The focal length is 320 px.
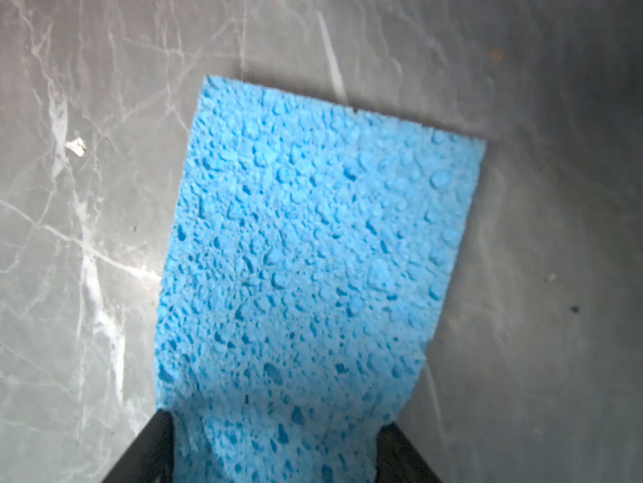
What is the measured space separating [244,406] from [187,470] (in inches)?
0.99

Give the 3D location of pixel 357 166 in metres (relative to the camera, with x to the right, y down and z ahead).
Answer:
(0.008, -0.018, 0.084)

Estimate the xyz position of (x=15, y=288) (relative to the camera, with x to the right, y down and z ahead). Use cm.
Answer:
(-11.5, 1.7, 10.4)

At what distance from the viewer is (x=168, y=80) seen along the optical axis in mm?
99

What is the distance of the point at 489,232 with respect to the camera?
0.098m

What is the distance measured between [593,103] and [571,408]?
7.8 cm

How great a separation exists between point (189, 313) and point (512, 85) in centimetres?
10.7

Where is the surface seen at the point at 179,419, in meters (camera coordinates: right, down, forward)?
(-0.041, 0.048, 0.086)

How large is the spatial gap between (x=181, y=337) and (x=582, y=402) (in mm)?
113

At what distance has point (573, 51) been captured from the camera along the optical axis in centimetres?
9.5

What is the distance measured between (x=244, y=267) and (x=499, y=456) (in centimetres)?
9.0

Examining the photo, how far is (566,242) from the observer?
9.8 centimetres

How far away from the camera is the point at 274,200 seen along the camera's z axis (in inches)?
3.31

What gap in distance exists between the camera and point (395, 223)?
0.275ft

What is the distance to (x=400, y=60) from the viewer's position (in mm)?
97

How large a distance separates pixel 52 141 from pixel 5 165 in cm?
2.2

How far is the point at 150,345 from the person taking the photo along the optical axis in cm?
10.3

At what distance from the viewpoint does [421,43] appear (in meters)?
0.096
